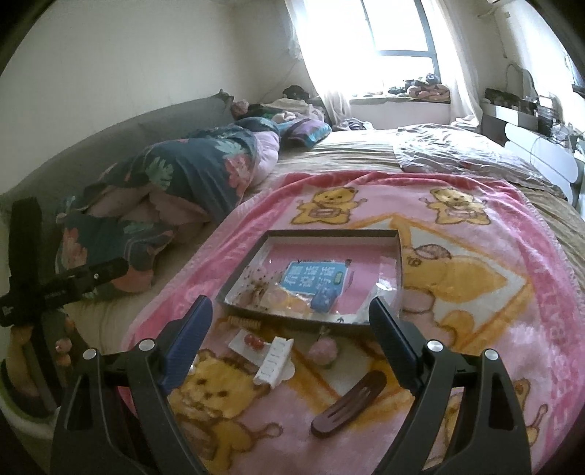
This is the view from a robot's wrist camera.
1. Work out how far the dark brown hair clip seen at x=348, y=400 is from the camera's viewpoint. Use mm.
The dark brown hair clip seen at x=348, y=400 sits 210 mm from the camera.
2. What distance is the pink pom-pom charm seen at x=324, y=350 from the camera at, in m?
The pink pom-pom charm seen at x=324, y=350 sits 0.262 m from the camera.
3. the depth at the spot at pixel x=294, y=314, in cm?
The camera is separated from the spot at pixel x=294, y=314 by 33.4 cm.
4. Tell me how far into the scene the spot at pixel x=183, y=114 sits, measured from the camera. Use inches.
Looking through the camera, the spot at pixel x=183, y=114 is about 58.0 in away.
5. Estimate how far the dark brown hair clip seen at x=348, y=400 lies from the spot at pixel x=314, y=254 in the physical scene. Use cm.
The 3D distance between the spot at pixel x=314, y=254 and the dark brown hair clip seen at x=348, y=400 comes to 31.0 cm.
